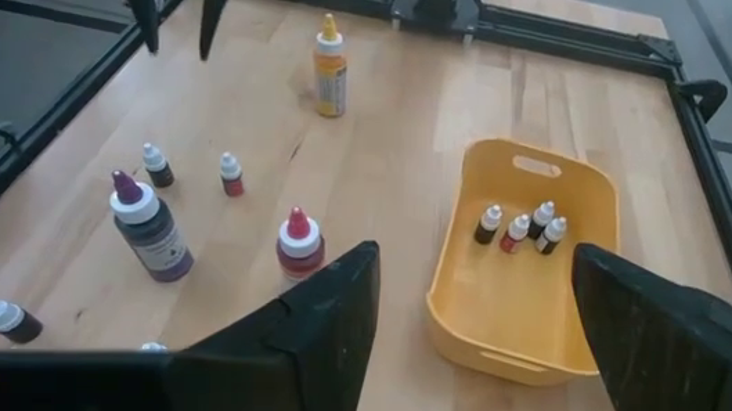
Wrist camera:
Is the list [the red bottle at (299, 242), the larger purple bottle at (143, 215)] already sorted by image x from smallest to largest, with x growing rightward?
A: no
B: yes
A
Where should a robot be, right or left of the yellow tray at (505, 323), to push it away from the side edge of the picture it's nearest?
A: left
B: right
B
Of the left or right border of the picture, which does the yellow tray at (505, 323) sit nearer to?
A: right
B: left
A
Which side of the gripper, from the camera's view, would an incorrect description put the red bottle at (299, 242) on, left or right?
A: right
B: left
A
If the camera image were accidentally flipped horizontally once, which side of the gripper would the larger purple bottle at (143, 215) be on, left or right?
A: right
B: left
A
